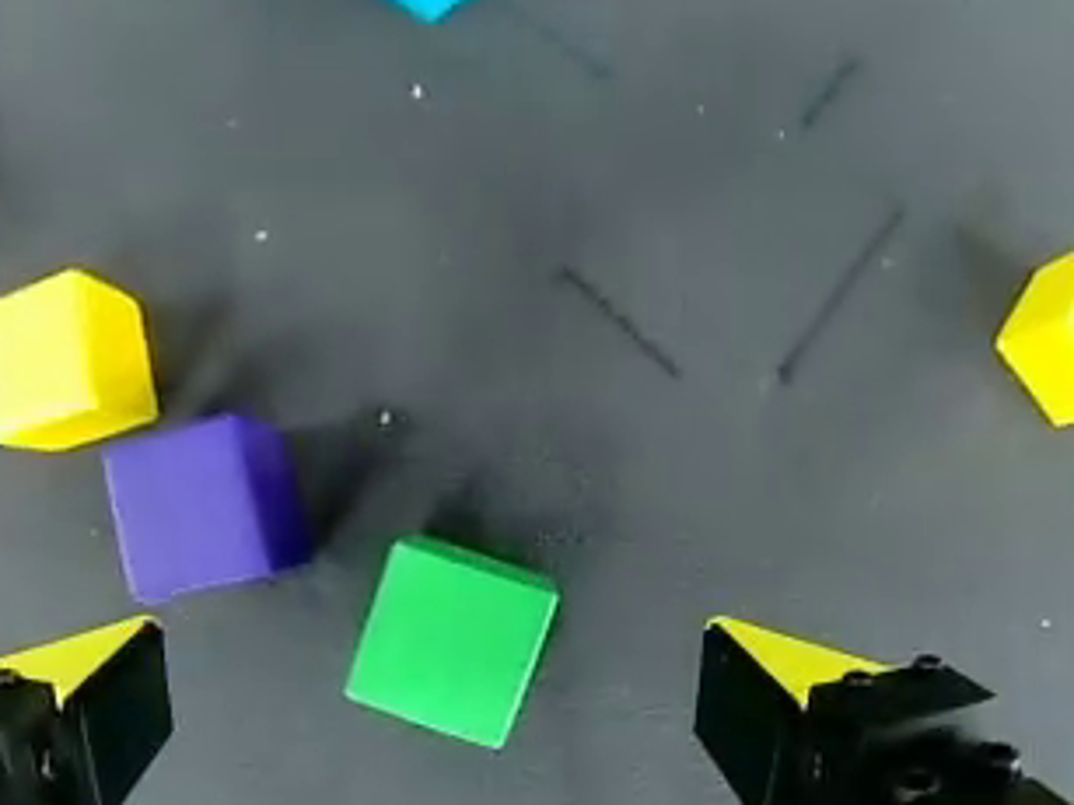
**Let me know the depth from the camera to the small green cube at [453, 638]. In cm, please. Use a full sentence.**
Looking through the camera, the small green cube at [453, 638] is about 11.8 cm away.

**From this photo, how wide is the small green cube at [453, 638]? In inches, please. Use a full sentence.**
The width across the small green cube at [453, 638] works out to 1.2 in.

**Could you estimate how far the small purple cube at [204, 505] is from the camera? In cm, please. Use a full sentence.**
The small purple cube at [204, 505] sits 12.6 cm from the camera.

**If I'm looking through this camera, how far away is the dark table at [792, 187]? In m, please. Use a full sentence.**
From where the picture was taken, the dark table at [792, 187] is about 0.159 m away.

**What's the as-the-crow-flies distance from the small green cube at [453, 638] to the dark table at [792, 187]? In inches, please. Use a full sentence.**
The distance separating the small green cube at [453, 638] and the dark table at [792, 187] is roughly 4.9 in.

